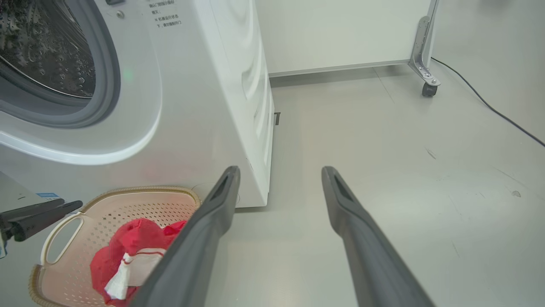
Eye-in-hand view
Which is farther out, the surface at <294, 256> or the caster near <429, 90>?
caster near <429, 90>

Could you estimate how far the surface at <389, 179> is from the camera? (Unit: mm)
507

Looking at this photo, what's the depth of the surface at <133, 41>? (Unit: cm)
24

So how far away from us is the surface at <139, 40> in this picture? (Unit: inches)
10

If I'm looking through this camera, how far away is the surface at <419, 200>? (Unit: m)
0.46

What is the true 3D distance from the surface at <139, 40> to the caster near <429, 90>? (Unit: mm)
841

